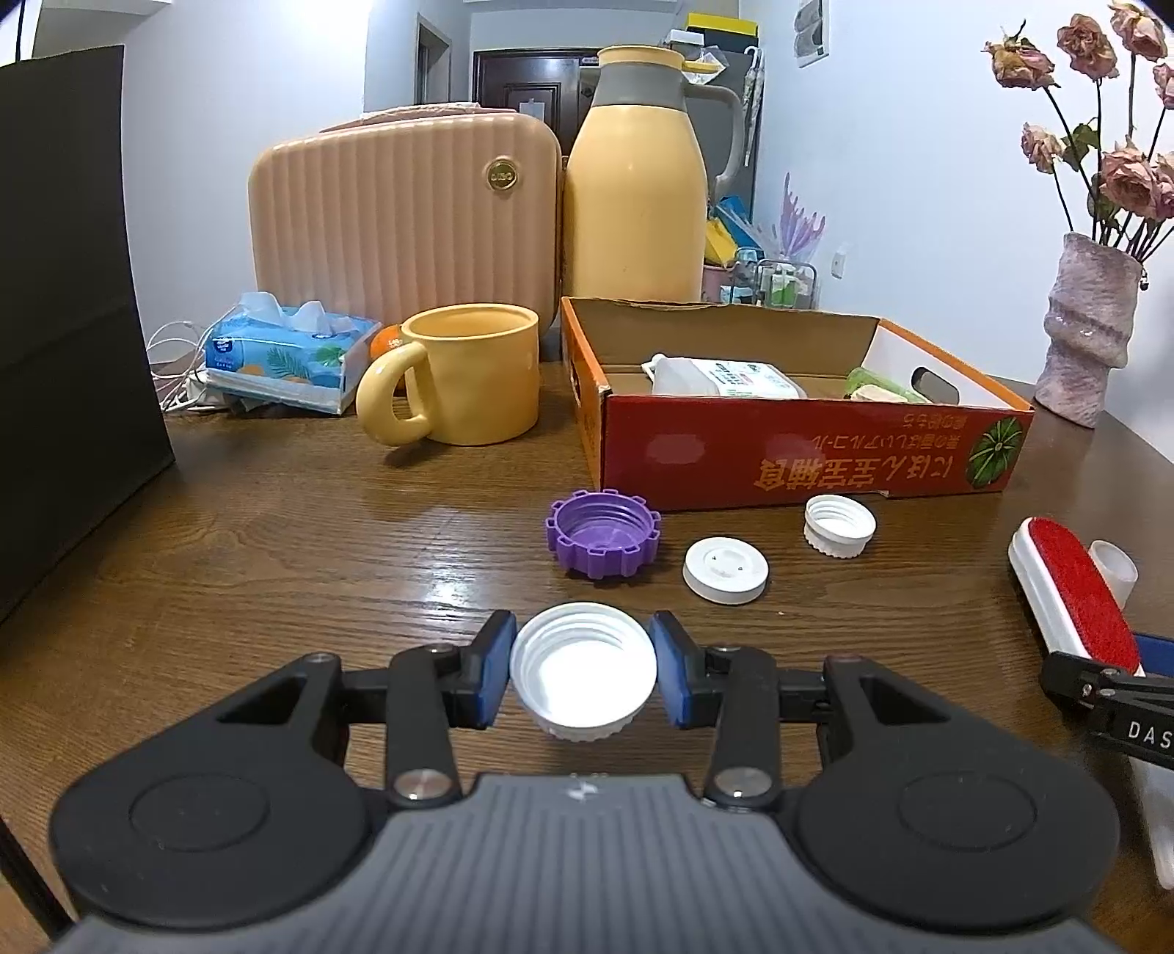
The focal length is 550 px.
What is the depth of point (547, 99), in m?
3.686
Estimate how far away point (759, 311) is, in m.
0.477
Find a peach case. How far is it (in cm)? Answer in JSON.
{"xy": [403, 221], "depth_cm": 43.5}
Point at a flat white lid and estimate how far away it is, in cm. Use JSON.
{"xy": [724, 571], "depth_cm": 25.2}
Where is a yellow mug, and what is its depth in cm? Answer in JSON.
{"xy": [469, 382], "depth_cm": 34.3}
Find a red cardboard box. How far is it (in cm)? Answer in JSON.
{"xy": [806, 456], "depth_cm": 29.4}
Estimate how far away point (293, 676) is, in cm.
8.4
